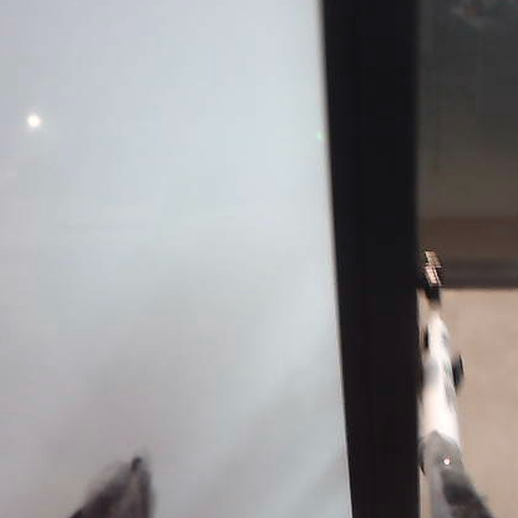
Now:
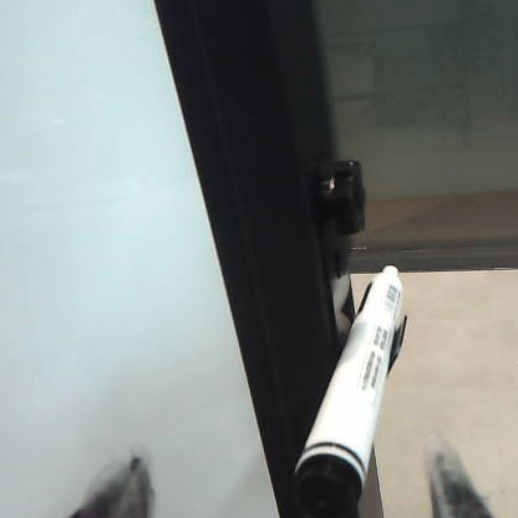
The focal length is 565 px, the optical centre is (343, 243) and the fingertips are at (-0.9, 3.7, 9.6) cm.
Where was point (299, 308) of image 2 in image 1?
[396, 349]
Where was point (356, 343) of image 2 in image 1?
[436, 377]
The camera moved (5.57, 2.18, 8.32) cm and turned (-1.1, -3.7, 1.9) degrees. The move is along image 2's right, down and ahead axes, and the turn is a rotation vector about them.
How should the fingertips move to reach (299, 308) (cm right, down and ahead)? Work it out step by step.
In image 1: (396, 349)
Lens distortion: small
With the camera's turn undone = (396, 349) rotated by (1.1, 3.7, -1.9) degrees = (436, 336)
Shift in x = 436 - 299 = 137 px
Pixels from centre = 436 - 343 = 93 px
Depth = (focal length * move right - pixels from centre * move ahead) / shift = (565 * 5.57 - 93 * 8.32) / 137 = (3147.05 - 773.76) / 137 = 2373.29 / 137 = 17.3 cm
Right of the camera = (x - centre x) * depth / focal length = (299 - 343) * 17.3 / 565 = -1.3 cm
Down from the camera = (y - centre y) * depth / focal length = (308 - 243) * 17.3 / 565 = 2.0 cm
Offset = (right, down, depth) - fingertips = (-1.3, 2.0, 17.3) - (-0.9, 3.7, 9.6) = (-0.4, -1.7, 7.7) cm
If I closed now, would that point be between the fingertips? no
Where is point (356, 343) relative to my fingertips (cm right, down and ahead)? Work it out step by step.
In image 1: (436, 377)
Lens distortion: small
With the camera's turn undone = (436, 377) rotated by (1.1, 3.7, -1.9) degrees = (478, 363)
Shift in x = 478 - 356 = 122 px
Pixels from centre = 478 - 343 = 135 px
Depth = (focal length * move right - pixels from centre * move ahead) / shift = (565 * 5.57 - 135 * 8.32) / 122 = (3147.05 - 1123.2) / 122 = 2023.85 / 122 = 16.6 cm
Right of the camera = (x - centre x) * depth / focal length = (356 - 343) * 16.6 / 565 = 0.4 cm
Down from the camera = (y - centre y) * depth / focal length = (343 - 243) * 16.6 / 565 = 2.9 cm
Offset = (right, down, depth) - fingertips = (0.4, 2.9, 16.6) - (-0.9, 3.7, 9.6) = (1.3, -0.8, 7.0) cm
If I closed now, would that point be between the fingertips? no
